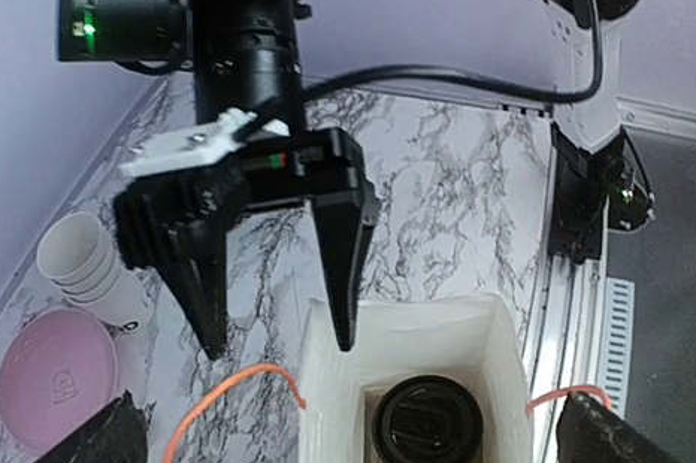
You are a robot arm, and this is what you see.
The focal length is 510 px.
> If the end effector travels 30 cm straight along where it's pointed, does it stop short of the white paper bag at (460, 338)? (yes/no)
no
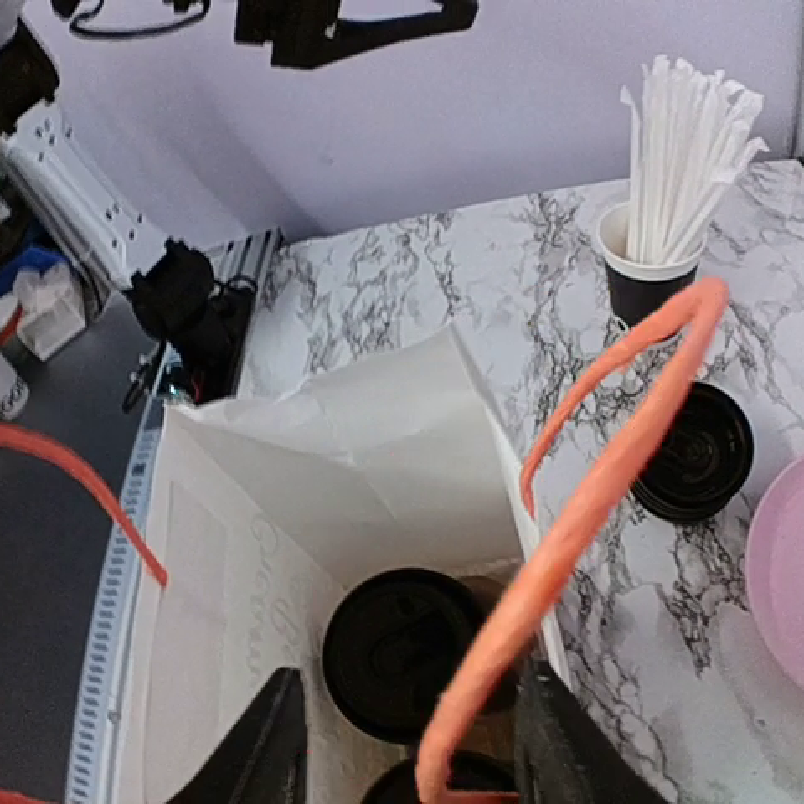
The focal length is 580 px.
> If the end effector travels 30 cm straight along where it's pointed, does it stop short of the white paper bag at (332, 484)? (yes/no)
no
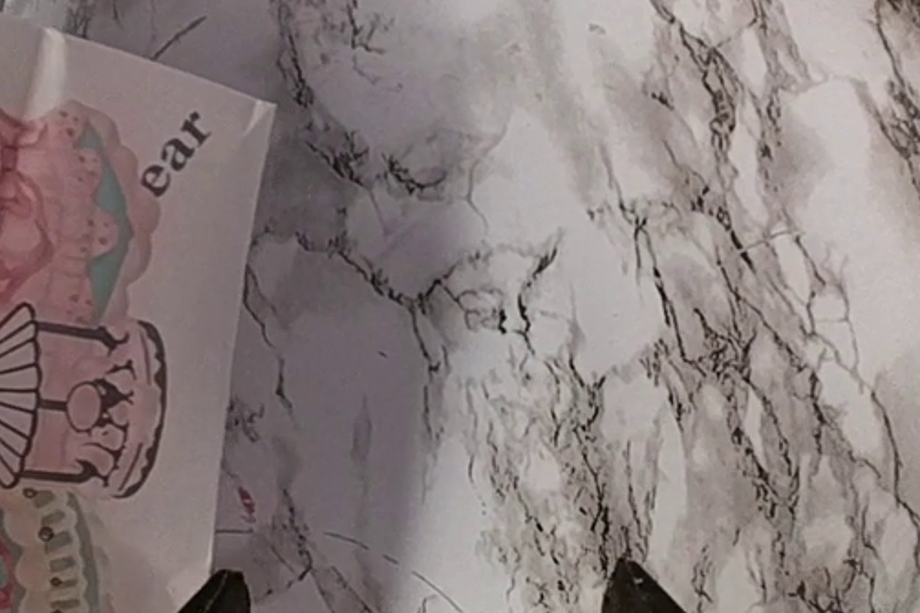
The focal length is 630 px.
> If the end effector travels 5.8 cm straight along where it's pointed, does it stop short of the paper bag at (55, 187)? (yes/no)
no
